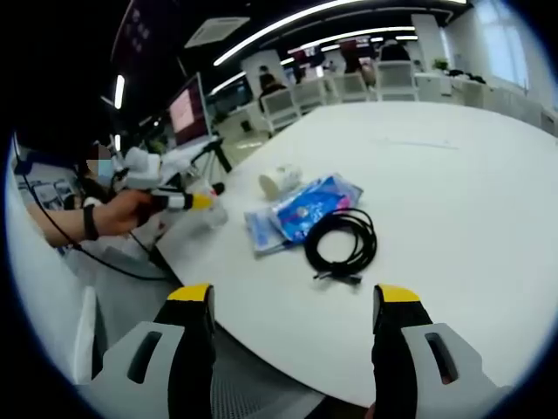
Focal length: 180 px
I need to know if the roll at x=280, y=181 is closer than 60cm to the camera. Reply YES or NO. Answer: YES
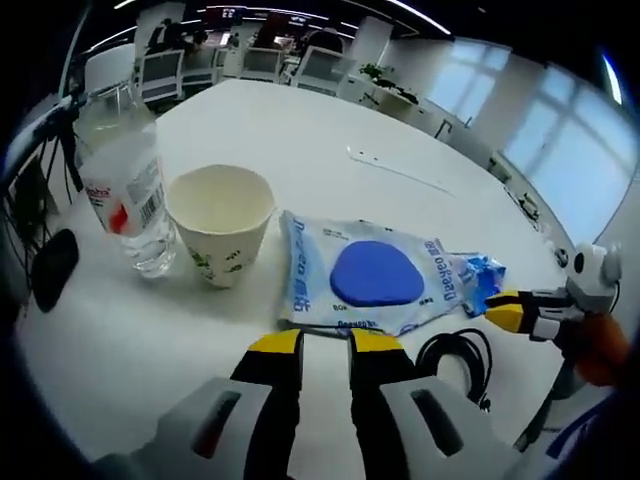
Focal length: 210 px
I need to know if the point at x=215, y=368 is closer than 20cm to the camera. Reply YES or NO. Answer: YES
